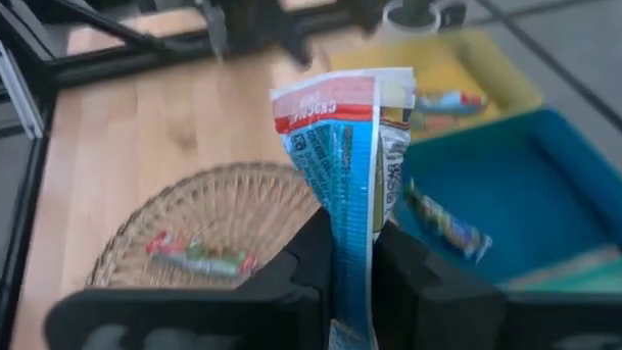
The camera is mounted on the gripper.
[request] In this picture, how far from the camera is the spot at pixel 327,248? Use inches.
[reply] 3 inches.
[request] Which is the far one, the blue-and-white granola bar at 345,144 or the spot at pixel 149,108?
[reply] The spot at pixel 149,108.
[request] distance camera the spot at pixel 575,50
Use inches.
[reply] 74 inches.
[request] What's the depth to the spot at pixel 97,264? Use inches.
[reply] 16 inches.
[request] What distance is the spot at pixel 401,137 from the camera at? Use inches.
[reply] 3 inches.
